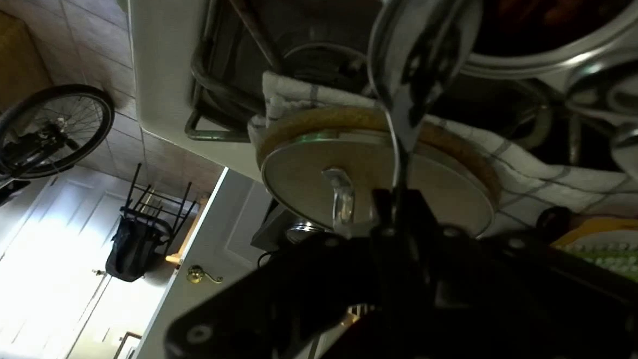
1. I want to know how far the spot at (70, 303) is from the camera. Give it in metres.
approx. 3.072 metres
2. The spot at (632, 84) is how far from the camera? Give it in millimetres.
approx. 137 millimetres
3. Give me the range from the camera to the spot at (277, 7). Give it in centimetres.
approx. 26.2 centimetres
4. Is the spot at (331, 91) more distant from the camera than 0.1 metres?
yes
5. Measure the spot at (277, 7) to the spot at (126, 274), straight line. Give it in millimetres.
approx. 3069 millimetres
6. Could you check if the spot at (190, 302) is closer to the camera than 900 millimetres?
no
